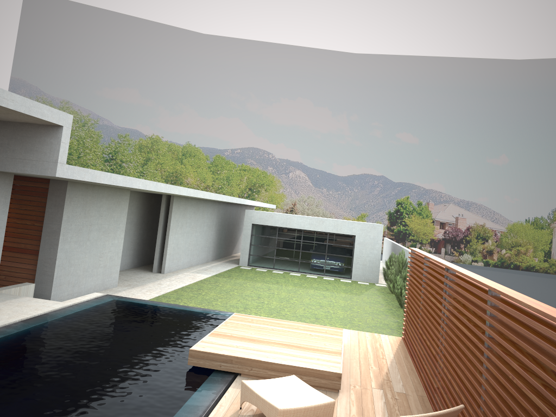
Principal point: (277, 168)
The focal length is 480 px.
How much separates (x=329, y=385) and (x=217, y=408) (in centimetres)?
156

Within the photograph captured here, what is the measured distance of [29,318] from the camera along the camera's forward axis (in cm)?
790

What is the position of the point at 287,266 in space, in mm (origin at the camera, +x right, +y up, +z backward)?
(466, -4816, -23555)

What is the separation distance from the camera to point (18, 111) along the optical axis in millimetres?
7496

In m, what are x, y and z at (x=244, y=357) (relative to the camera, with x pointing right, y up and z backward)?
(-0.43, -2.45, -6.21)

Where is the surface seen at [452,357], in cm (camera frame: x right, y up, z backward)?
(190, -205, -522)

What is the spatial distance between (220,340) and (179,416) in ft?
6.54

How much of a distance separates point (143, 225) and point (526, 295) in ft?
75.6

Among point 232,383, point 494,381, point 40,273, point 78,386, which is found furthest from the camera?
point 40,273

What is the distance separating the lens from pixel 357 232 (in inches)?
909

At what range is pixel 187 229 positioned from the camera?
20.2 m

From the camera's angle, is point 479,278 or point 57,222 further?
point 57,222

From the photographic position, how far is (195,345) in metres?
6.50

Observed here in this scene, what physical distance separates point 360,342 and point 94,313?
4.83m

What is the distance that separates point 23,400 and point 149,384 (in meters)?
1.33

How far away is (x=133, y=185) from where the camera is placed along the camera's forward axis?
1161 centimetres

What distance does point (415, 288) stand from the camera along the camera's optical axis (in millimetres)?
8098

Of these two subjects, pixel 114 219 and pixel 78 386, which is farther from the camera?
pixel 114 219

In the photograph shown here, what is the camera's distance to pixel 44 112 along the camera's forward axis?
8.09 meters

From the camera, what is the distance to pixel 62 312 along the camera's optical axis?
27.8ft

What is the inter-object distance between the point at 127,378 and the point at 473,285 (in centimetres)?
409

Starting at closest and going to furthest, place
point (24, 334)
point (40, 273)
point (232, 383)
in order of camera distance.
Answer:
1. point (232, 383)
2. point (24, 334)
3. point (40, 273)

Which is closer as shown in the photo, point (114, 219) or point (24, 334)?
point (24, 334)
